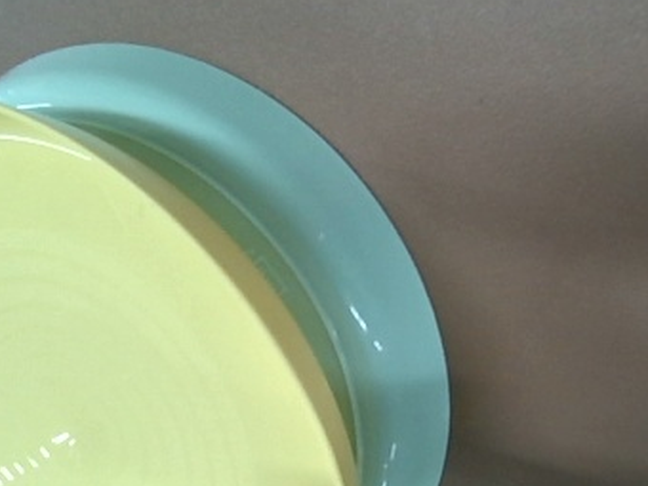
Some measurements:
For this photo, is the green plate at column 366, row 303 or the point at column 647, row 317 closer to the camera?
the point at column 647, row 317
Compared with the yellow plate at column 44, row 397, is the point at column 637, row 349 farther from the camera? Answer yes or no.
no
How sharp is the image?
Slightly soft and grainy
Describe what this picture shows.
A shiny yellow round dish overlaps a pale blue-green plate with a raised rim, on a plain brownish-grey surface.
